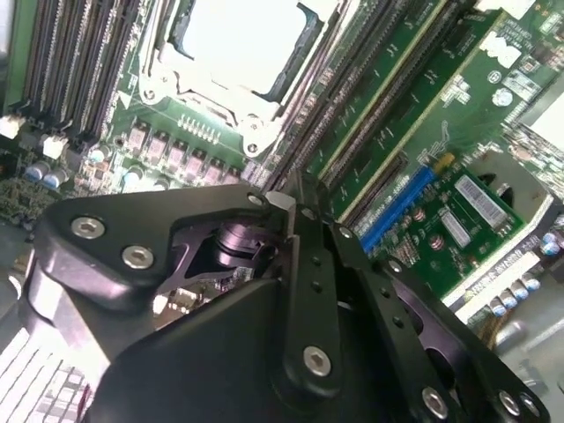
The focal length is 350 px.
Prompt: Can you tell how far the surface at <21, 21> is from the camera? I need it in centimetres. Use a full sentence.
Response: The surface at <21, 21> sits 15.1 centimetres from the camera.

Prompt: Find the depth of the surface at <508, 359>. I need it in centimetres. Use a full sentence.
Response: The range from the camera to the surface at <508, 359> is 22.7 centimetres.

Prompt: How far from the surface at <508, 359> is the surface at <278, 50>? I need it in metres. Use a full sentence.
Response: The surface at <278, 50> and the surface at <508, 359> are 0.238 metres apart.

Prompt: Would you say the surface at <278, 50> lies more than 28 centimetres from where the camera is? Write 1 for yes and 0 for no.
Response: 0

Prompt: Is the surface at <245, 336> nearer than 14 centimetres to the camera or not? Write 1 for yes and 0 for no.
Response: 1

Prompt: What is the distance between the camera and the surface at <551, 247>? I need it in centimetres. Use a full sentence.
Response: Along the camera's viewing axis, the surface at <551, 247> is 20.3 centimetres out.

